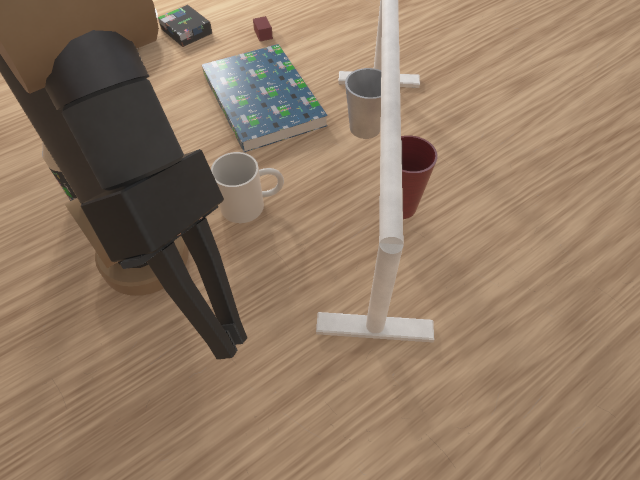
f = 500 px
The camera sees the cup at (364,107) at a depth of 73.6 cm.
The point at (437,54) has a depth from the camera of 105.8 cm.
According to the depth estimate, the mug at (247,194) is 75.5 cm from the camera.
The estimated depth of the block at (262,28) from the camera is 106.6 cm.
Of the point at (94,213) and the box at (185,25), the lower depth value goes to the point at (94,213).
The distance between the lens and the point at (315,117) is 90.9 cm.
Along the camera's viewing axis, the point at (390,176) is 56.6 cm out.
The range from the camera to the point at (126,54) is 37.7 cm.
